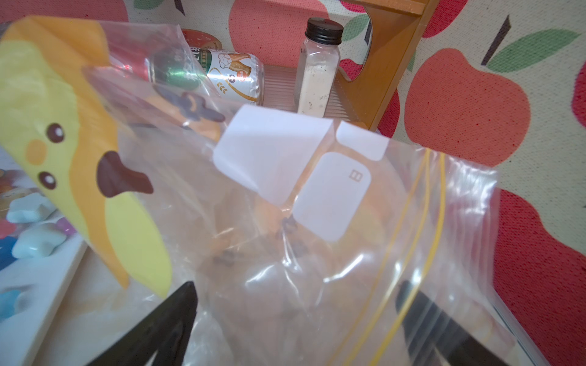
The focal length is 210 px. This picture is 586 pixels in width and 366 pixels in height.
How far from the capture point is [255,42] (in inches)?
15.43

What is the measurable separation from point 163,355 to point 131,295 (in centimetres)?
8.4

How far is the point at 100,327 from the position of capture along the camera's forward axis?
0.413ft

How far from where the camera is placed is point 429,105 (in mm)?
332

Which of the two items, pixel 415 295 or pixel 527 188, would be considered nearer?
pixel 415 295

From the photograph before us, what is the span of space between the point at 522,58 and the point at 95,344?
43.5 centimetres

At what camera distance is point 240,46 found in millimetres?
391

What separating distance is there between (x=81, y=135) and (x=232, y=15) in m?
0.368

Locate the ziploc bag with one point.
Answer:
(348,269)

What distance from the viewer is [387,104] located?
0.914 feet

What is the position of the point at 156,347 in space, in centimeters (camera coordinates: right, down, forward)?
(-4.9, 5.7, 7.3)

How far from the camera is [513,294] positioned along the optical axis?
0.759ft

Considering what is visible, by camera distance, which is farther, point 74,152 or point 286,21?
point 286,21

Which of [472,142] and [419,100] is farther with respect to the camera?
[419,100]

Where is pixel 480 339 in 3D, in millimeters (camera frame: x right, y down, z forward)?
(155, 126, 171)

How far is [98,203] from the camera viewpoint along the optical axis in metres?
0.106

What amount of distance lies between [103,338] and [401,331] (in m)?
0.187

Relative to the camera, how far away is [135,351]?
0.206ft
